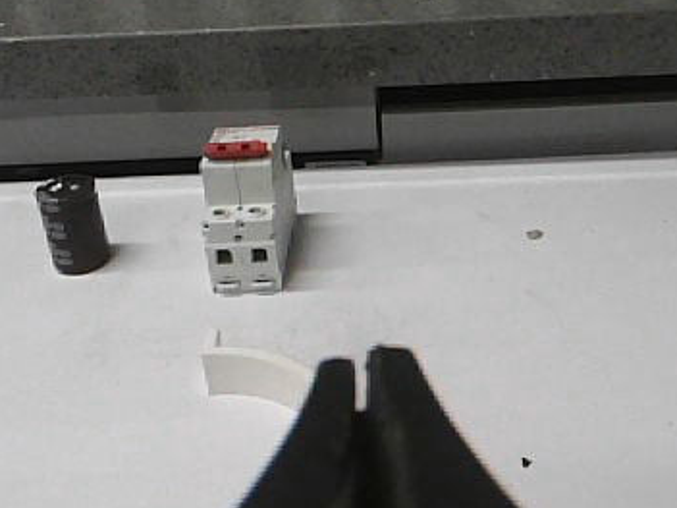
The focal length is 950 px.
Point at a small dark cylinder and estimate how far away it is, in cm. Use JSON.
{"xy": [68, 203], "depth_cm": 48.0}
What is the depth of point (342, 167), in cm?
58.7
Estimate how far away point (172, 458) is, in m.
0.377
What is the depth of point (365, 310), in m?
0.459
